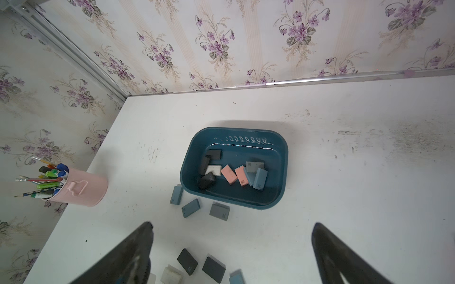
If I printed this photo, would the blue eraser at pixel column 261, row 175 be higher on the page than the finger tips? yes
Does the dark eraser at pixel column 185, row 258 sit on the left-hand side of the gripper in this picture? yes
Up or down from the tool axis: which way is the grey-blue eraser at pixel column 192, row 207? down
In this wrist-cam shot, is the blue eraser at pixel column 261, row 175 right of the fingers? yes
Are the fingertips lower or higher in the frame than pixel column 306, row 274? higher
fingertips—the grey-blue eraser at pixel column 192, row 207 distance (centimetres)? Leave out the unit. 33.6
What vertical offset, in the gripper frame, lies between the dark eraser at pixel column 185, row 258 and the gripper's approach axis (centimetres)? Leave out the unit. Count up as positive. -28.8
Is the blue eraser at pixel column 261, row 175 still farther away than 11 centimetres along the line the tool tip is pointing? yes
